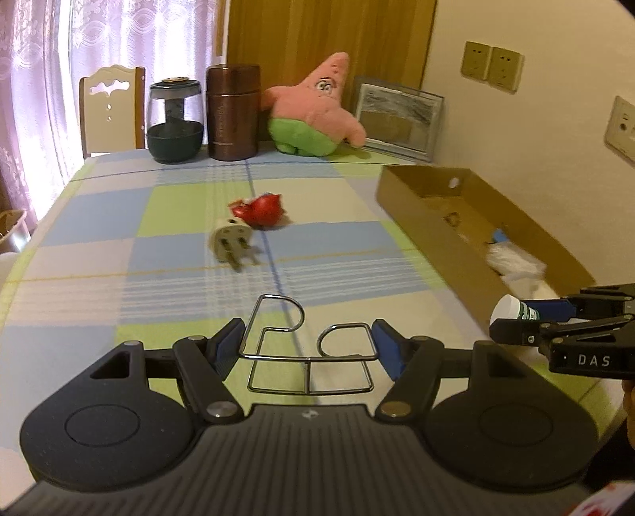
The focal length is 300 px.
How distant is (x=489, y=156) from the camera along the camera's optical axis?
0.519m

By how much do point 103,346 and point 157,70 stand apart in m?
1.404

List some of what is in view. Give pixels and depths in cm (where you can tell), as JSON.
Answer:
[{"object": "box", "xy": [420, 222], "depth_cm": 37.9}, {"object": "bent wire holder", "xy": [310, 361]}]

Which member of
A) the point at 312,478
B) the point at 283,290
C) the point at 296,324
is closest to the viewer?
the point at 312,478

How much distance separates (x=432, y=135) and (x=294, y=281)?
53.2 centimetres

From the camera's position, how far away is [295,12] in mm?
483

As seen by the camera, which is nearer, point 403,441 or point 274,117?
point 403,441

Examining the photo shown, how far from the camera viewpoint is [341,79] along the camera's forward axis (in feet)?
1.828

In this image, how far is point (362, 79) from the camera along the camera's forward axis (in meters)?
0.617

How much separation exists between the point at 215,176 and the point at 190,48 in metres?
1.061

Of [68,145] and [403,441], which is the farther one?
[68,145]

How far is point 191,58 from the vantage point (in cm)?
109.8

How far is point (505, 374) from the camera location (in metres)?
0.071

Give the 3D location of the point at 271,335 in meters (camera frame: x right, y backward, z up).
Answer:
(-0.035, -0.269, -0.078)

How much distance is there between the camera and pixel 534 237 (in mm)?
386

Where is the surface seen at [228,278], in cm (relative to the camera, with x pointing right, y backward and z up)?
(-9.0, -32.0, -2.9)

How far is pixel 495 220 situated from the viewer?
466 millimetres

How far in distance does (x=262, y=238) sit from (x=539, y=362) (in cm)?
37.7
